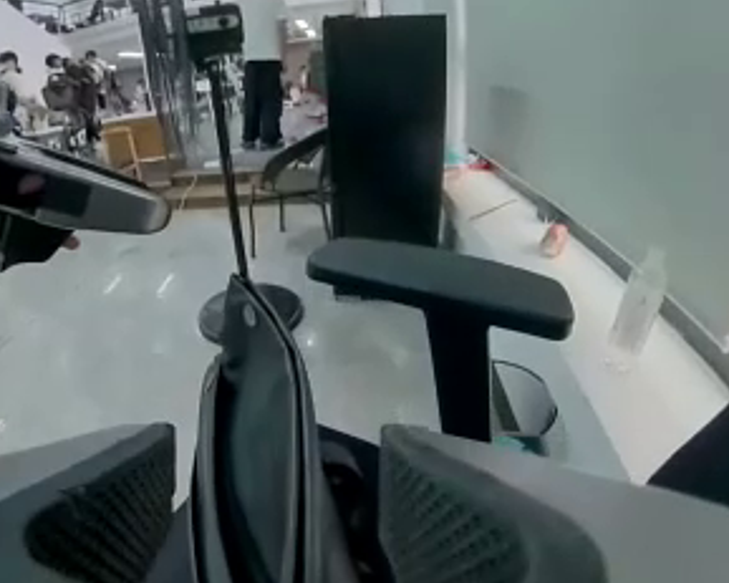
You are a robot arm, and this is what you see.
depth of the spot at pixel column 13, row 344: 1.29 meters
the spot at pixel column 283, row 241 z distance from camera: 2.23 meters
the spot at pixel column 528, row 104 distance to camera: 1.23 meters
